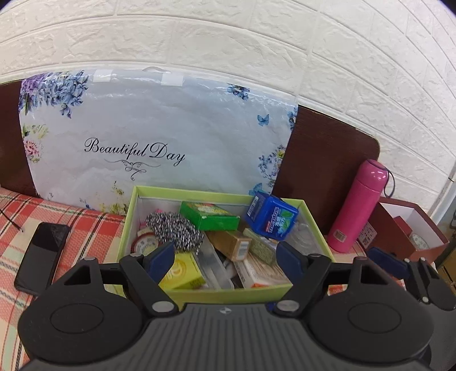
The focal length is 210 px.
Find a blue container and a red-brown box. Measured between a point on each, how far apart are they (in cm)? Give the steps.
Blue container: at (270, 217), depth ≈ 28.2 cm
Red-brown box: at (390, 237), depth ≈ 33.8 cm
Difference across the image ≈ 29.2 cm
Depth difference = 33.8 - 28.2 = 5.6 cm
Straight-line distance = sqrt(difference across the image^2 + depth difference^2) = sqrt(29.2^2 + 5.6^2) = 29.7 cm
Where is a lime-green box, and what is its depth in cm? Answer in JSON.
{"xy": [146, 199], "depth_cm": 30.6}
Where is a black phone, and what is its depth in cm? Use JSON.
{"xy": [46, 246], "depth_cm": 24.6}
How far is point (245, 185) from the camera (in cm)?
35.5
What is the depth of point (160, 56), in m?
0.248
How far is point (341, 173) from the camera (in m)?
0.360
